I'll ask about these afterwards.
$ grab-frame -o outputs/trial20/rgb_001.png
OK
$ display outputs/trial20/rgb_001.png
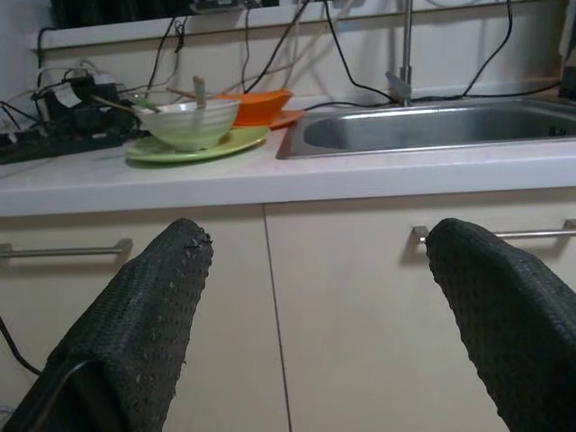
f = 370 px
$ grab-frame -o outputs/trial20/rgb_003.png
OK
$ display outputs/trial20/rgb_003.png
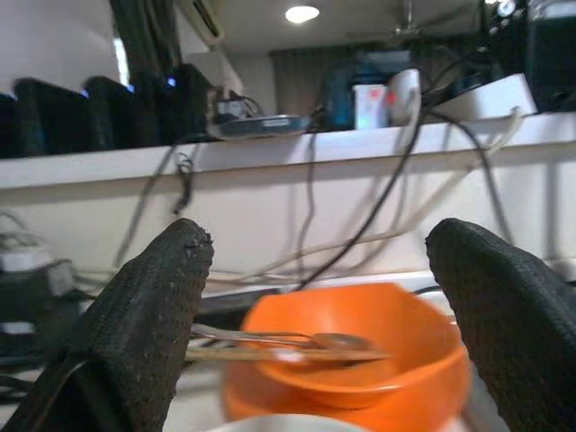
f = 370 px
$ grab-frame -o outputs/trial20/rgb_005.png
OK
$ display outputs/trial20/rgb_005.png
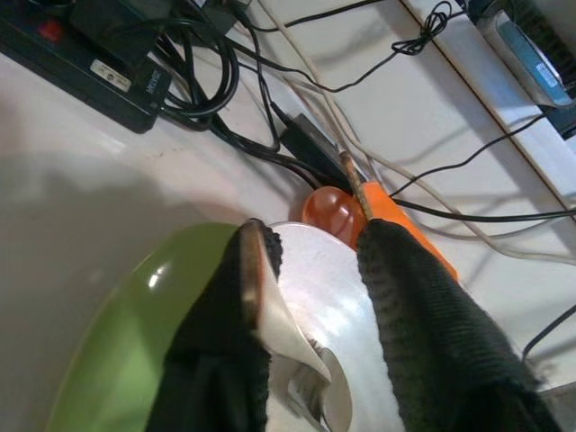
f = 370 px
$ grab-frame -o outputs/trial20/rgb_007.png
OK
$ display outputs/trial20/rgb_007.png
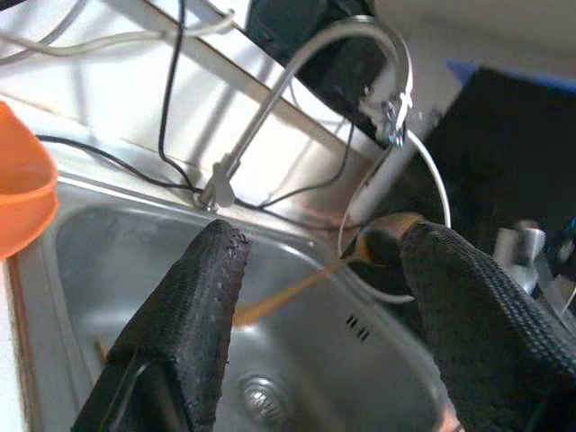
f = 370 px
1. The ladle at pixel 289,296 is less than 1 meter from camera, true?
yes
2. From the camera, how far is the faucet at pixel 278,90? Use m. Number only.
0.50
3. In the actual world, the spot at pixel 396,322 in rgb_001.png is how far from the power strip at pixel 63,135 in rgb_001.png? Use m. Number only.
0.69
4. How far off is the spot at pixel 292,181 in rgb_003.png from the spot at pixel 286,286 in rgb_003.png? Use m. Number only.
0.14
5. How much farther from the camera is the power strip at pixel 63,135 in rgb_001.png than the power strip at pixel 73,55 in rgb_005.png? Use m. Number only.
0.48
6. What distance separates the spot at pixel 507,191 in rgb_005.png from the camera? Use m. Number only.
0.46
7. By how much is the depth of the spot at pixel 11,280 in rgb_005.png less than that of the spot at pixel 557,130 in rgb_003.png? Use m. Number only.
0.30
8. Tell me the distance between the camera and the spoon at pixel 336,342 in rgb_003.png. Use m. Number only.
0.35
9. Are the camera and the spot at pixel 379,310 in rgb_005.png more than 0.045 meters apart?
yes
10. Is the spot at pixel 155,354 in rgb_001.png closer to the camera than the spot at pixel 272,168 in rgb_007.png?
yes
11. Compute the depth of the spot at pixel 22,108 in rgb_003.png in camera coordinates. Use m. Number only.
0.50
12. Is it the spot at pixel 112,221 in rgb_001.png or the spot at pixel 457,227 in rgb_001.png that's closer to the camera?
spot at pixel 457,227 in rgb_001.png
